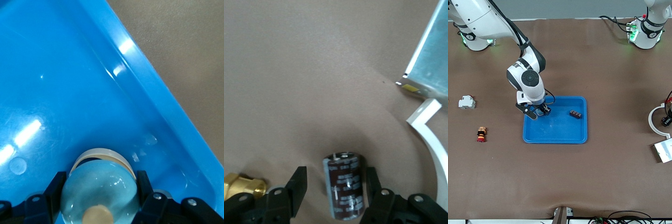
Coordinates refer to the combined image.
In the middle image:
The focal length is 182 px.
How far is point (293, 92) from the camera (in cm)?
16.5
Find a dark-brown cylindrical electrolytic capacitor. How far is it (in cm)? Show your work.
Position in the image: (343, 186)
Endpoints: (327, 187), (361, 184)
Span in the image = √((361 − 327)² + (187 − 184)²) = 34 px
Physical span ≈ 2.8 cm
Distance from the camera = focal length × physical span / span in the image = 182 × 2.8 / 34 = 15.0 cm
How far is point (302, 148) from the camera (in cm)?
16.7
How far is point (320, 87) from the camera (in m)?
0.163
